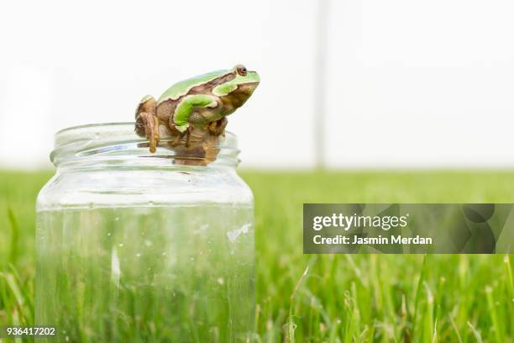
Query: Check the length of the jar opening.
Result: Estimated 2.5 inches.
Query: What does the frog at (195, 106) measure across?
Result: roughly 0.8 inches
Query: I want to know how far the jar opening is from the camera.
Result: About 12.2 inches from the camera.
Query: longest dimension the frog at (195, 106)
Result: About 1.8 inches, I think.
